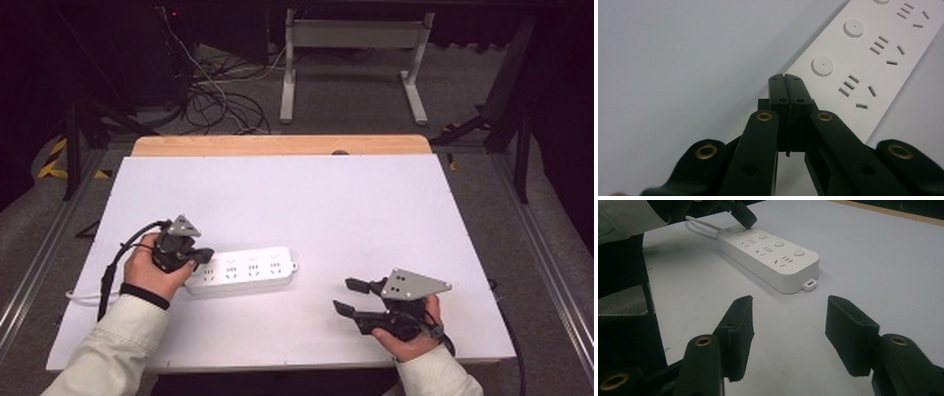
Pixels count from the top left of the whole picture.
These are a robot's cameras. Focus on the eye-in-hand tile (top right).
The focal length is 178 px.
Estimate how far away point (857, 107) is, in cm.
11.8
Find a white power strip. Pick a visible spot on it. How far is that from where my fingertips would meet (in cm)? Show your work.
Where the fingertips would meet: at (779, 90), depth: about 10.8 cm
White power strip: at (875, 61), depth: about 12.7 cm
Ahead = object depth - fingertip depth = 12.7 - 10.8 = 1.9 cm
Right of the fingertips: about 7.0 cm
Down from the fingertips: about -2.2 cm
Total distance = sqrt(ahead^2 + right^2 + down^2) = sqrt(1.9^2 + 7.0^2 + (-2.2)^2) = 7.6 cm
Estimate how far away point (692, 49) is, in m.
0.162
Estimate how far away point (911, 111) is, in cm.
14.7
